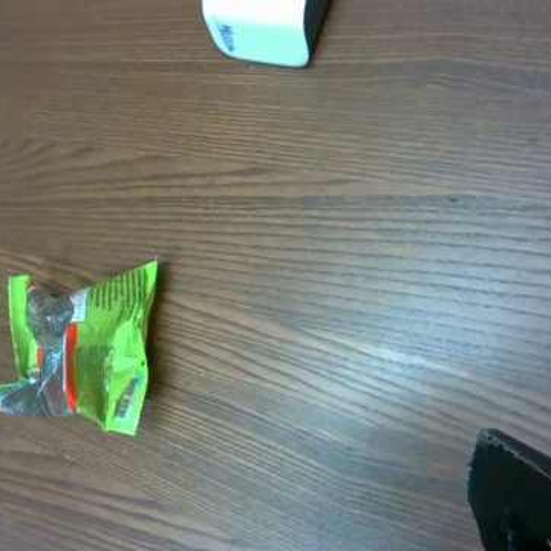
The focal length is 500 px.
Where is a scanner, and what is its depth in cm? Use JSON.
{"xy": [262, 28], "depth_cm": 38.6}
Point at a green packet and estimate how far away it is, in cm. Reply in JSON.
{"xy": [81, 351], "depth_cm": 38.9}
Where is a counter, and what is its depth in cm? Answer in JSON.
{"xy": [432, 276], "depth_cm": 34.9}
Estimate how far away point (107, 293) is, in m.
0.407
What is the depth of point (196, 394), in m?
0.401
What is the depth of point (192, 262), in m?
0.425
